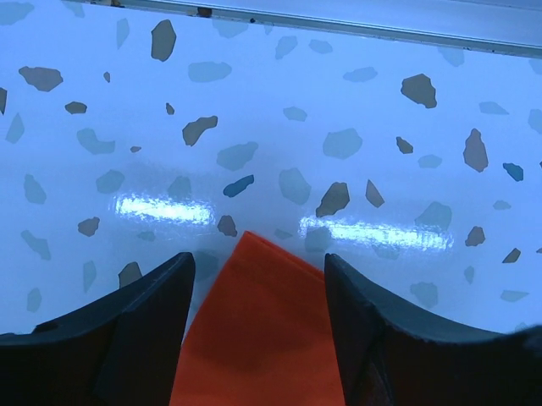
Estimate the distance from the camera to the orange cloth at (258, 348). (Unit: inches) Answer: around 6.1 inches
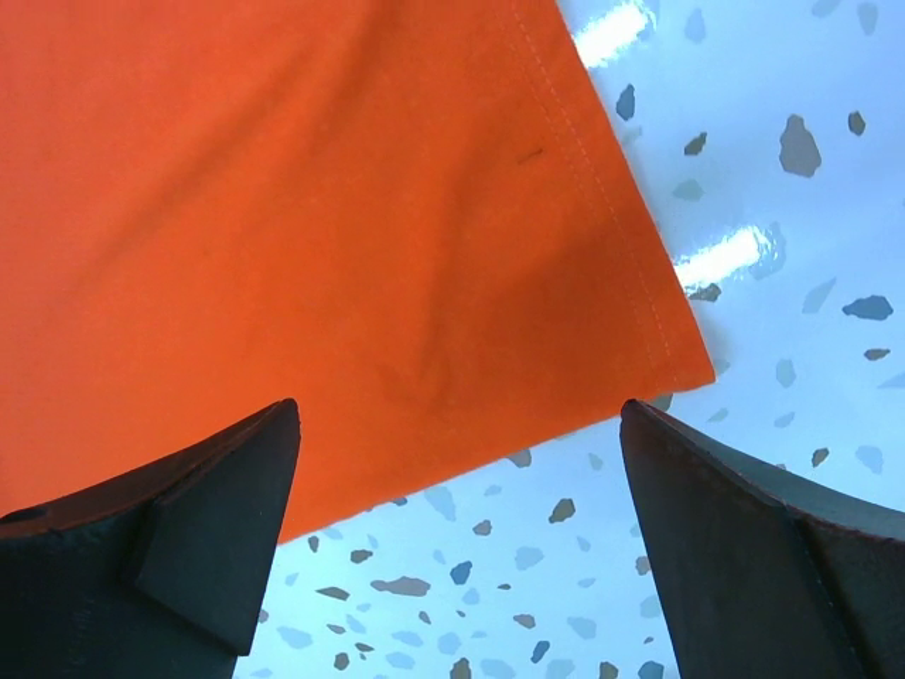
Estimate the distance from the camera to the orange cloth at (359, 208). (Unit: inches) Answer: around 8.6 inches
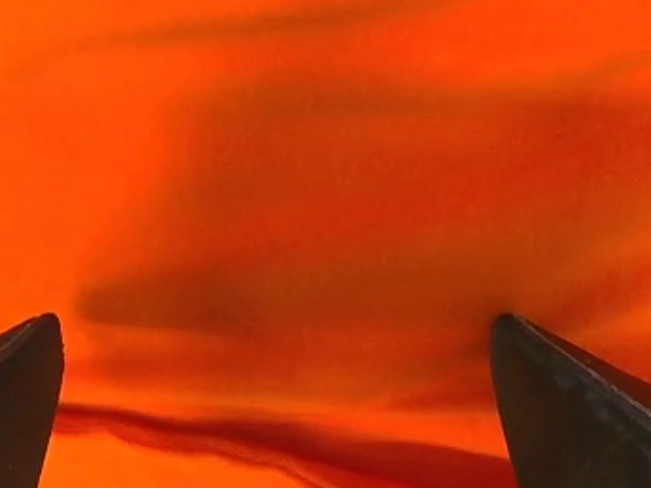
Estimate the distance from the camera to the orange cloth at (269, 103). (Unit: inches) Answer: around 5.1 inches
